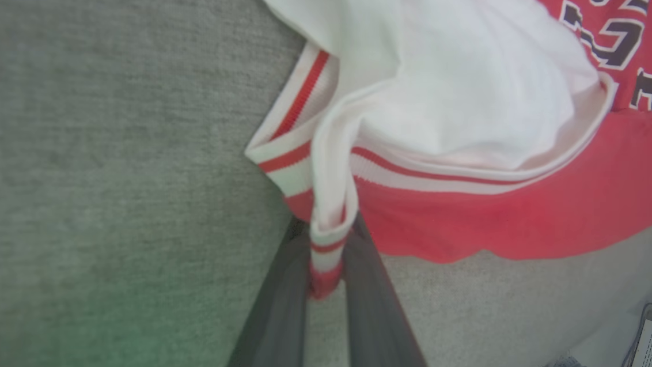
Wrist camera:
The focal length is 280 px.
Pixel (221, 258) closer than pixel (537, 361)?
Yep
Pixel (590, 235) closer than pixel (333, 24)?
Nope
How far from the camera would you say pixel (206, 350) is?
About 90 millimeters
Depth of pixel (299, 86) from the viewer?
About 84 millimeters
